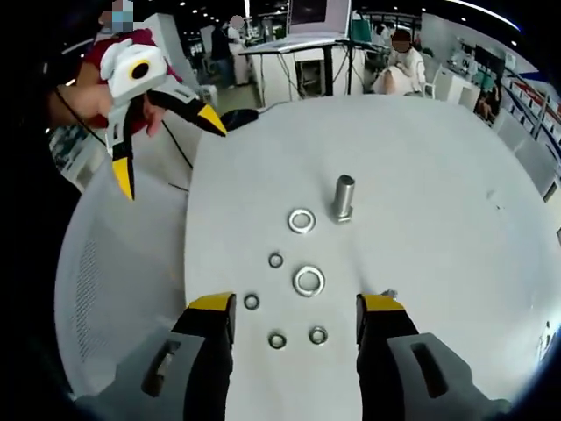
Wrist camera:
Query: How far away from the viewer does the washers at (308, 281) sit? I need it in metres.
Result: 0.196 metres
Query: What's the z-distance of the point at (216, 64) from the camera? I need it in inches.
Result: 101.6 inches
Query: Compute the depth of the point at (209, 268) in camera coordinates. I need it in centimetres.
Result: 21.5 centimetres
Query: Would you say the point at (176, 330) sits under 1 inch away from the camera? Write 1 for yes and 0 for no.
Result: 0
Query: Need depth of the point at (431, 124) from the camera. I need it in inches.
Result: 13.9 inches
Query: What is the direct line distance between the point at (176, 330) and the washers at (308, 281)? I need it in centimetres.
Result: 15.5 centimetres
